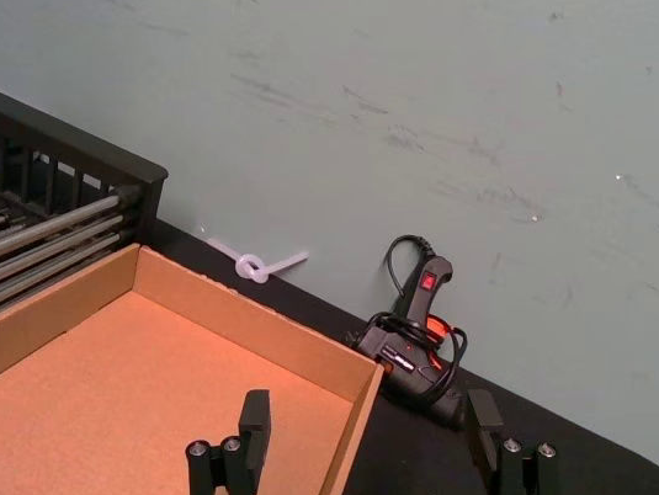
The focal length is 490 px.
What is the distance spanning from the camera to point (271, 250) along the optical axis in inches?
17.80

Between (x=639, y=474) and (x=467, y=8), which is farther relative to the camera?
(x=639, y=474)

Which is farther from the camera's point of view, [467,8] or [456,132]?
[456,132]

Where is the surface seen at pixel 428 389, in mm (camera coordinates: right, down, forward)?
(71, 103, 343)

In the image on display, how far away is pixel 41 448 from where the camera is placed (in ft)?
0.80

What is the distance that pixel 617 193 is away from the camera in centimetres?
33.5

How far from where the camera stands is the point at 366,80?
369 millimetres

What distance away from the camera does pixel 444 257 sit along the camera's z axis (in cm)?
39.6

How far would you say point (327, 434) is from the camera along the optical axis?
12.28 inches

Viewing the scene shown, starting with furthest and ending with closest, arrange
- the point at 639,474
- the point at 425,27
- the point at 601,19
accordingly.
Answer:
1. the point at 639,474
2. the point at 425,27
3. the point at 601,19

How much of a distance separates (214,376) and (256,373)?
30 millimetres

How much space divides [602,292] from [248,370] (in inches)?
10.72

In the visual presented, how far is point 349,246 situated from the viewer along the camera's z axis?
0.42 metres

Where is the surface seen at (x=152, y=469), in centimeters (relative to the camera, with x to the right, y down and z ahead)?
(-9.3, 11.6, 25.3)

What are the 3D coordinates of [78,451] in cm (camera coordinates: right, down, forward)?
(-12.8, 10.5, 25.0)

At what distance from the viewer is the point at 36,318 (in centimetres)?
28.3

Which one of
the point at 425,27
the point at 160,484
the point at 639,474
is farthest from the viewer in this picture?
the point at 639,474

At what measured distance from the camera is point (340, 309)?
44.7cm

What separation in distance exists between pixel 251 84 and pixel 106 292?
19.8 cm

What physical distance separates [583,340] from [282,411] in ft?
0.81

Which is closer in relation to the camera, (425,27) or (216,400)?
(216,400)

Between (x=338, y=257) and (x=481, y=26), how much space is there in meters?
0.21

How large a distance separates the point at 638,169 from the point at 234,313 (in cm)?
30.1
